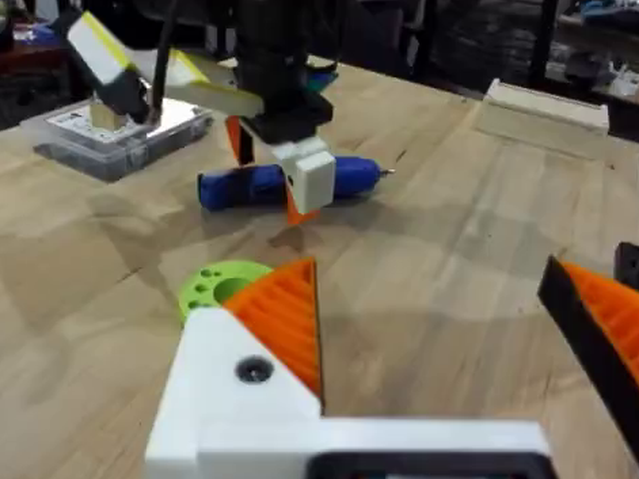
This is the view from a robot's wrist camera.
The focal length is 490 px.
Give the 3D distance separating the surface at (132,190) and the surface at (164,178).
Answer: 1.7 inches
How much more distant than the surface at (25,424) is the surface at (164,178)?
Answer: 10.1 inches
Less than 20 inches between the lens and the surface at (202,125)? Reply YES or NO.
Answer: NO
How far from the camera would you say the surface at (436,133) is?
Answer: 30.1 inches
I want to know how far the surface at (293,122) is from the camera.
Answer: 15.5 inches
Report the depth value at the surface at (132,190).
Answer: 20.5 inches
